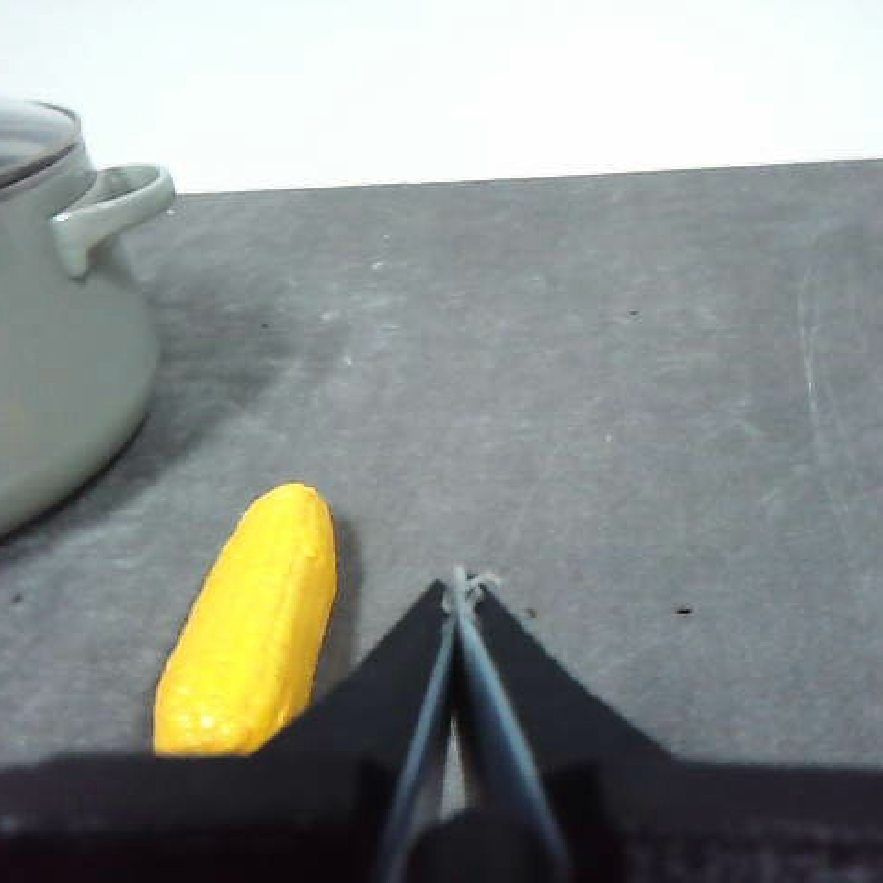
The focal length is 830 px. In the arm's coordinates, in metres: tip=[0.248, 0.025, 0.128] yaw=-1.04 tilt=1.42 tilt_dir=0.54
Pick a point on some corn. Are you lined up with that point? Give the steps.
Corn: pixel (240, 666)
Going straight down, the gripper lands: below the picture
Error right in the picture ≈ -0.068 m
Error up in the picture ≈ 0.069 m
Picture right, in the arm's axes = (cos(yaw), sin(yaw)) = (cos(-1.04), sin(-1.04)) = (0.506, -0.862)
Picture up, in the arm's axes = (-sin(yaw), cos(yaw)) = (0.862, 0.506)
Move = error right × picture right + error up × picture up = -0.068 × (0.506, -0.862) + 0.069 × (0.862, 0.506) = (0.025, 0.094) m
Goal = tip + move = (0.248, 0.025) + (0.025, 0.094) = (0.273, 0.119) m
Length of the move = √(0.025² + 0.094²) = 0.097 m
Lined up (within 0.02 m)? 0.097 ≥ 0.02, so no
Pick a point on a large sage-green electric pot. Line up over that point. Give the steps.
Large sage-green electric pot: pixel (11, 341)
Going straight down, the gripper lands: below the picture
Error right in the picture ≈ -0.166 m
Error up in the picture ≈ 0.179 m
Picture right, in the arm's axes = (cos(yaw), sin(yaw)) = (cos(-1.04), sin(-1.04)) = (0.506, -0.862)
Picture up, in the arm's axes = (-sin(yaw), cos(yaw)) = (0.862, 0.506)
Move = error right × picture right + error up × picture up = -0.166 × (0.506, -0.862) + 0.179 × (0.862, 0.506) = (0.070, 0.234) m
Goal = tip + move = (0.248, 0.025) + (0.070, 0.234) = (0.318, 0.259) m
Length of the move = √(0.070² + 0.234²) = 0.244 m
Lined up before moving (within 0.02 m)? 0.244 ≥ 0.02, so no
